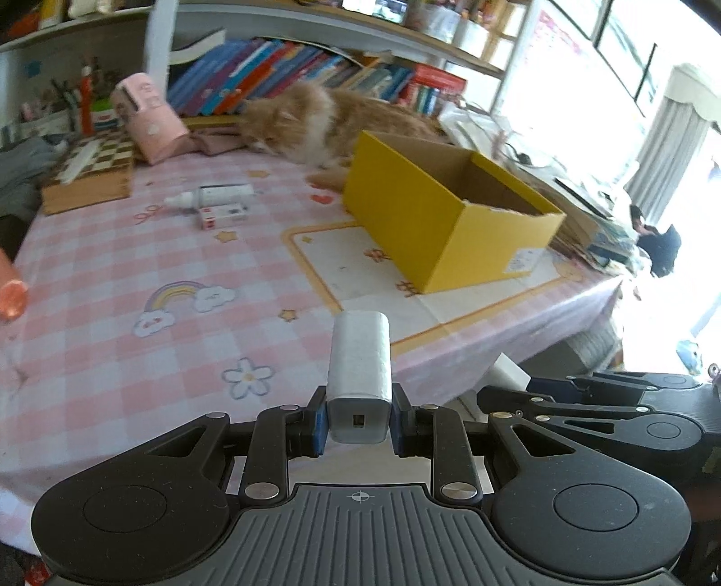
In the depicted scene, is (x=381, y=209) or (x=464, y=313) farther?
(x=381, y=209)

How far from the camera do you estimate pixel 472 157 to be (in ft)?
1.75

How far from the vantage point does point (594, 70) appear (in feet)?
4.16

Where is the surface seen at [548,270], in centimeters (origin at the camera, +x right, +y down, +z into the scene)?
(32.9, -7.1, 52.8)

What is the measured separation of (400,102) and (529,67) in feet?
3.15

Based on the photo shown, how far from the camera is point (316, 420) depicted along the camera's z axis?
0.336 feet

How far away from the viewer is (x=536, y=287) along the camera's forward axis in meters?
0.47

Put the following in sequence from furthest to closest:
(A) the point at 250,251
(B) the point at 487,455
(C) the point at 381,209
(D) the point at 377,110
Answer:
(D) the point at 377,110 > (C) the point at 381,209 > (A) the point at 250,251 > (B) the point at 487,455

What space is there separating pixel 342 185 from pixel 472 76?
845 millimetres

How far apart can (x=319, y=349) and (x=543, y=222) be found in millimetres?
331

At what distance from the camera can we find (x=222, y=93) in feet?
1.90

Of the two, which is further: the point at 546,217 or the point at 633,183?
the point at 633,183

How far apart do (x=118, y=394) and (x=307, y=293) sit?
201 mm

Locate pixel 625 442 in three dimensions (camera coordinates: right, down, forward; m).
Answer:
(0.104, 0.052, 0.095)

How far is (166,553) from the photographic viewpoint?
0.124 ft

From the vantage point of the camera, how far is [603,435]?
0.340 feet

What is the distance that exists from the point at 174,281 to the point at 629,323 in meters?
1.88

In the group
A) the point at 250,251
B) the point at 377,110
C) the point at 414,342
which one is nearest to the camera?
the point at 414,342

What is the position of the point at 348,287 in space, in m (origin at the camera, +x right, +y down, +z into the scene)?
(-0.015, -0.024, 0.351)

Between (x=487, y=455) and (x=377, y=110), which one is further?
(x=377, y=110)

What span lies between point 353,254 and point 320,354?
0.16m

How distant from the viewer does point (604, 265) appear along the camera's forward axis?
0.62 m

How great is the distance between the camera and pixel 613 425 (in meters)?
0.11
